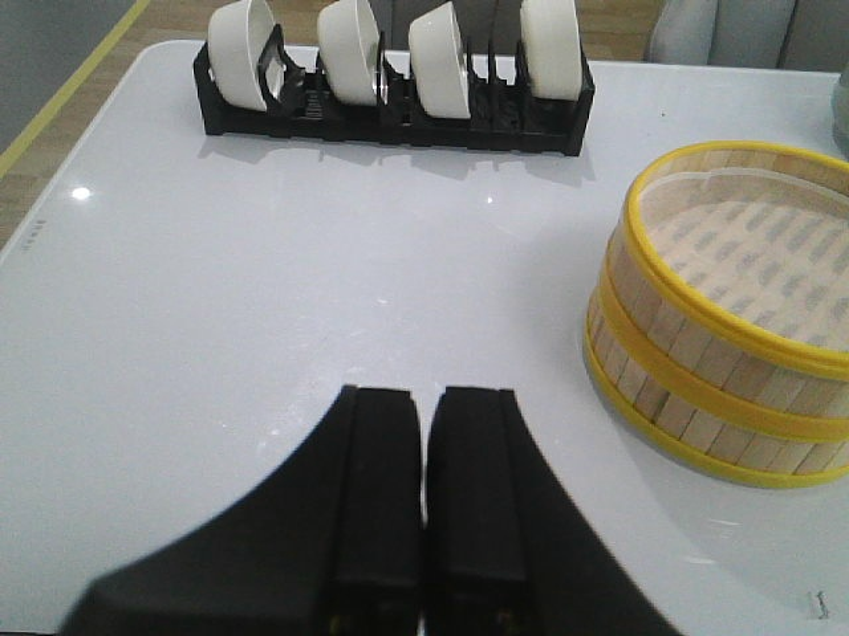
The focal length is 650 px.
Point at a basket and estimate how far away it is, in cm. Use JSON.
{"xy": [718, 334], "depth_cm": 36.7}
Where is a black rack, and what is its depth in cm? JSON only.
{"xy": [511, 119], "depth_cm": 70.3}
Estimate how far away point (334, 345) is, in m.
0.499
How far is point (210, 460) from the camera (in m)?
0.425
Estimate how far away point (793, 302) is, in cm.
42.4
